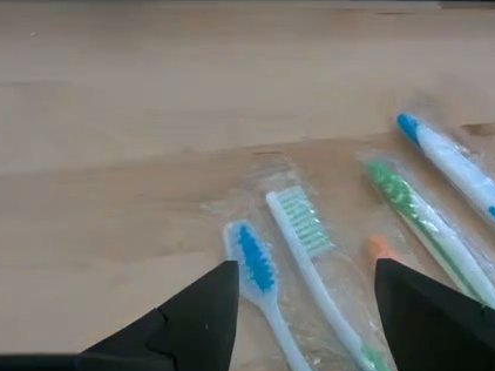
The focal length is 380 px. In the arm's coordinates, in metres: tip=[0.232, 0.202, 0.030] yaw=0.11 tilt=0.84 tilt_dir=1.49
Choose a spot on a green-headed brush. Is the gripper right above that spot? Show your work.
Green-headed brush: pixel (298, 222)
Going straight down, the gripper lands at: (280, 306)
Gap right in the picture ~ 0.007 m
Gap up in the picture ~ 0.035 m
Picture right, in the arm's axes = (cos(yaw), sin(yaw)) = (cos(0.11), sin(0.11)) = (0.994, 0.110)
Picture up, in the arm's axes = (-sin(yaw), cos(yaw)) = (-0.110, 0.994)
Move = gap right * picture right + gap up * picture up = 0.007 * (0.994, 0.110) + 0.035 * (-0.110, 0.994) = (0.003, 0.036) m
New position = tip + move = (0.232, 0.202) + (0.003, 0.036) = (0.235, 0.238) m
Length of the move = sqrt(0.003**2 + 0.036**2) = 0.036 m
Lined up (within 0.02 m)? 0.036 >= 0.02, so no
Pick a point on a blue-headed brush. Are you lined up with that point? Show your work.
Blue-headed brush: pixel (253, 262)
Going straight down, the gripper lands at: (280, 306)
Gap right in the picture ~ -0.011 m
Gap up in the picture ~ 0.015 m
Picture right, in the arm's axes = (cos(yaw), sin(yaw)) = (cos(0.11), sin(0.11)) = (0.994, 0.110)
Picture up, in the arm's axes = (-sin(yaw), cos(yaw)) = (-0.110, 0.994)
Move = gap right * picture right + gap up * picture up = -0.011 * (0.994, 0.110) + 0.015 * (-0.110, 0.994) = (-0.013, 0.014) m
New position = tip + move = (0.232, 0.202) + (-0.013, 0.014) = (0.219, 0.216) m
Length of the move = sqrt((-0.013)**2 + 0.014**2) = 0.019 m
Lined up (within 0.02 m)? 0.019 < 0.02, so yes
